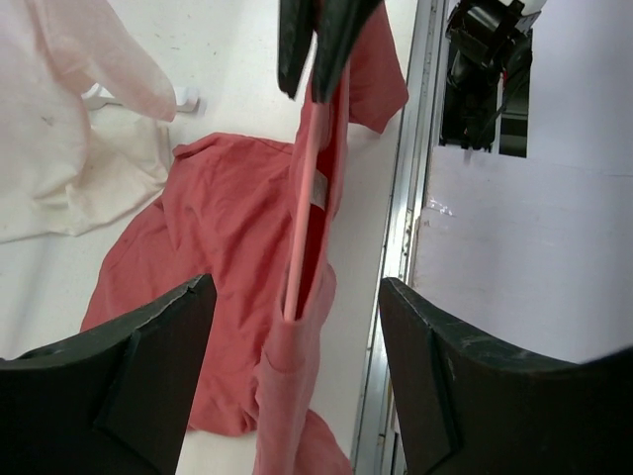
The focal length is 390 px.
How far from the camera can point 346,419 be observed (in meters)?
0.455

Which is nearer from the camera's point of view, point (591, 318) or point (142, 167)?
point (591, 318)

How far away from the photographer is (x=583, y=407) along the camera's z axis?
43mm

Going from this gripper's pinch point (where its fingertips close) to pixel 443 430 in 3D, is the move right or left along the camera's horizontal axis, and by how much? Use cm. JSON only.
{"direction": "right", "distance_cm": 3.3}

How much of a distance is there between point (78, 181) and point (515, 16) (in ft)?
1.886

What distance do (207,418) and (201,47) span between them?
1.786ft

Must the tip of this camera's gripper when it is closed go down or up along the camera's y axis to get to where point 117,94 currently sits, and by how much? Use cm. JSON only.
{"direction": "up", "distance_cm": 17.4}

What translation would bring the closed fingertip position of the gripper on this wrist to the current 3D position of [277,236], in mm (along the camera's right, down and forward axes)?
(-35, -23, 347)

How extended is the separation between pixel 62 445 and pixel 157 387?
3.3 centimetres

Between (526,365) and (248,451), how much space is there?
0.465 metres

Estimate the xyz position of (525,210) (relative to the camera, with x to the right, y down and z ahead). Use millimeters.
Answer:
(278, -40, 494)

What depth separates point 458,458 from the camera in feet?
0.247

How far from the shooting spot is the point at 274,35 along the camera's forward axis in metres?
0.606

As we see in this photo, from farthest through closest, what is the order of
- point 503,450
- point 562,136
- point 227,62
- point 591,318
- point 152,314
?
point 227,62 → point 562,136 → point 591,318 → point 152,314 → point 503,450

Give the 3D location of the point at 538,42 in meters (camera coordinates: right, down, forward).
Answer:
(0.333, -0.289, 0.557)

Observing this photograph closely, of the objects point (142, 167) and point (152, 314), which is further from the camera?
point (142, 167)

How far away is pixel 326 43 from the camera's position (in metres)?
0.106

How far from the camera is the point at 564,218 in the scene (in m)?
0.488

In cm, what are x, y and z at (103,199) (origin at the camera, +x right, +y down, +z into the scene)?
(-29.2, -5.9, 54.8)

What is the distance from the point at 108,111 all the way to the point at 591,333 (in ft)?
2.398

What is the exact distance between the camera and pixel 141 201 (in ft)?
1.780

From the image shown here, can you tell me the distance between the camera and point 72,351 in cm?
7.7

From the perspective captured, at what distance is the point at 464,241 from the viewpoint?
0.490m

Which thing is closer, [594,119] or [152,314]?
[152,314]

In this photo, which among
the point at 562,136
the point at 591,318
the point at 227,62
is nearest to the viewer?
the point at 591,318

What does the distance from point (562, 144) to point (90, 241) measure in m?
0.663

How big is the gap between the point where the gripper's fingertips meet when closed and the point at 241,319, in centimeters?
33.5
